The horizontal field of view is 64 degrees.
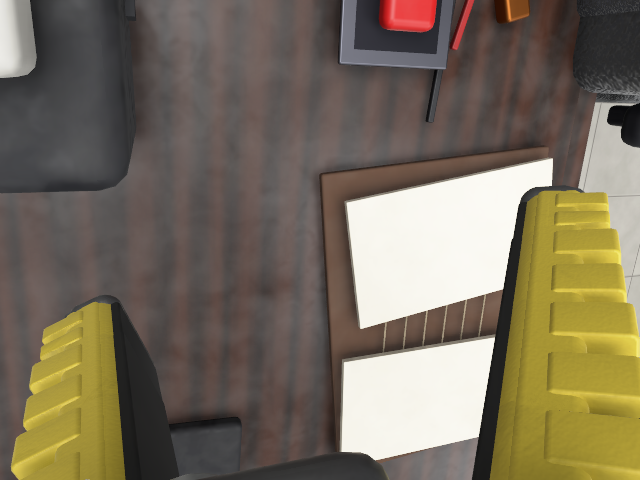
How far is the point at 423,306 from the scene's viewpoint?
25.10 inches

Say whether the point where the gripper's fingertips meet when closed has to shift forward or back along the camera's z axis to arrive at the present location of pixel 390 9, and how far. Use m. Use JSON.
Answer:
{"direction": "forward", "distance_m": 0.347}

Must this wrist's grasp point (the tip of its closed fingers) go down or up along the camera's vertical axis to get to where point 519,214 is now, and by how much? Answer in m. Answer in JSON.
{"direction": "up", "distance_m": 0.019}

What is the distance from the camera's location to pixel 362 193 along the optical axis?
585 millimetres

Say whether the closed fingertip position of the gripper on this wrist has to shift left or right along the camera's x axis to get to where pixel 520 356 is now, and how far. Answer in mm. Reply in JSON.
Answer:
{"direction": "right", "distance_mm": 31}

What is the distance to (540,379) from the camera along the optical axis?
7.6 centimetres

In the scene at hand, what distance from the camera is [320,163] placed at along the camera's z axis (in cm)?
57.4

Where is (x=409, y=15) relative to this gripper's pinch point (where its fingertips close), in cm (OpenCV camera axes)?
(8.5, -22.8, 35.2)

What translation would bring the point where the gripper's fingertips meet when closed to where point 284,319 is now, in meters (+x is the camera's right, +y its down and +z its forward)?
(-0.043, 0.083, 0.479)

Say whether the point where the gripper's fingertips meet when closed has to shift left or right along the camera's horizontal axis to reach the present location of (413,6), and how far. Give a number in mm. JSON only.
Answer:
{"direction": "right", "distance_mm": 89}

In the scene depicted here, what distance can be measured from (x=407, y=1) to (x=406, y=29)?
0.083ft

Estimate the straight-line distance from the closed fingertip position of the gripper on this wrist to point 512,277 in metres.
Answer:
0.055

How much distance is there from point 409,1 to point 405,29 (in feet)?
0.083

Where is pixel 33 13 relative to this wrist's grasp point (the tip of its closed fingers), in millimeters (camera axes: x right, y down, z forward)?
(-150, -131, 127)

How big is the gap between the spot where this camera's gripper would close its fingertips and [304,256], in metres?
0.461

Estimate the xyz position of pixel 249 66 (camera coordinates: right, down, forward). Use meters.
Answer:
(-0.071, -0.175, 0.520)

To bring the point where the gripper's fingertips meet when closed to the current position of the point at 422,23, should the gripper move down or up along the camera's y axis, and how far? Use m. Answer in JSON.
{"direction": "up", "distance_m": 0.224}

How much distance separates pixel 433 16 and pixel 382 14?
5.1 centimetres

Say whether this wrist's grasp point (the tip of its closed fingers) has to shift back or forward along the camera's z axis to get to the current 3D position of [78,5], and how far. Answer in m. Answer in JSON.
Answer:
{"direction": "forward", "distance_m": 0.132}

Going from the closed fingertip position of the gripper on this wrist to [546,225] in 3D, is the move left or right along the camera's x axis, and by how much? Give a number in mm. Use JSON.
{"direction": "right", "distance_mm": 48}
